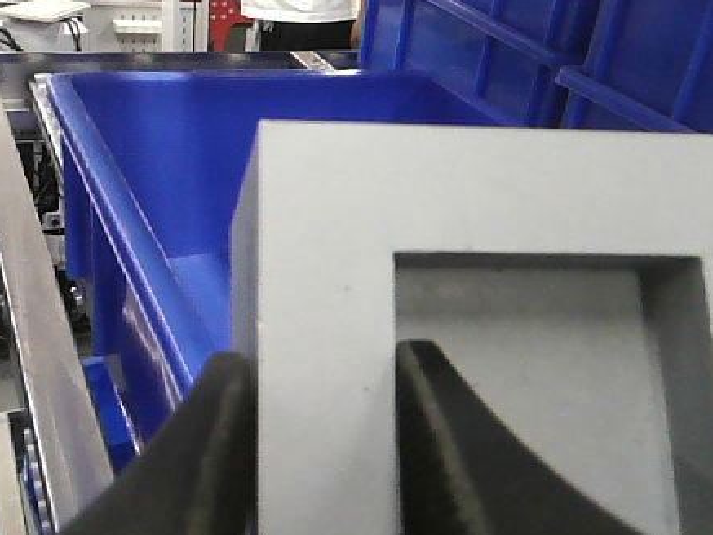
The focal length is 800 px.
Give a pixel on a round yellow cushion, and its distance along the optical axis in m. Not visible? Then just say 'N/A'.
N/A
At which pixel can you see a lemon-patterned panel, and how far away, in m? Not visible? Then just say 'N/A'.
N/A
